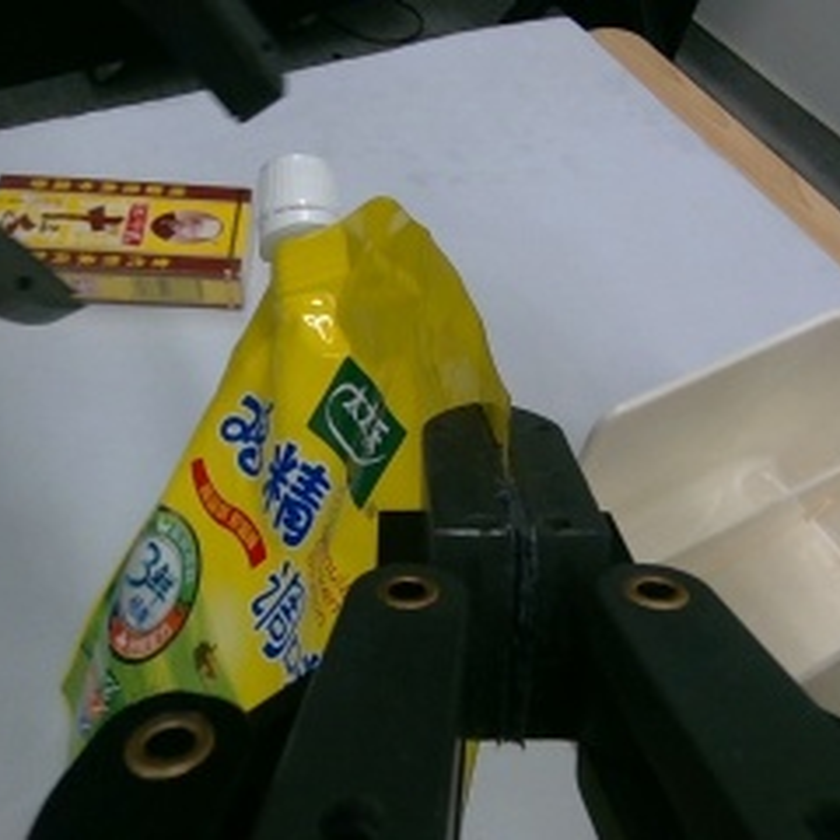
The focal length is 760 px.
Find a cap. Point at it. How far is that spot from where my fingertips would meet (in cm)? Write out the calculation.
Where the fingertips would meet: pixel (477, 477), depth ≈ 11.2 cm
Cap: pixel (299, 187), depth ≈ 17.8 cm
Ahead = object depth - fingertip depth = 17.8 - 11.2 = 6.6 cm
Right of the fingertips ≈ -3.6 cm
Down from the fingertips ≈ -6.3 cm
Straight-line distance = √(ahead² + right² + down²) = √(6.6² + (-3.6)² + (-6.3)²) = 9.8 cm
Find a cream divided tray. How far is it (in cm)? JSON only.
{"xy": [824, 477], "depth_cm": 25.2}
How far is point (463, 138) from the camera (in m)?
0.444
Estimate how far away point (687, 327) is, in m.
0.374
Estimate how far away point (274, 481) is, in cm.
17.6
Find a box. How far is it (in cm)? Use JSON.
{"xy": [138, 239], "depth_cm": 34.5}
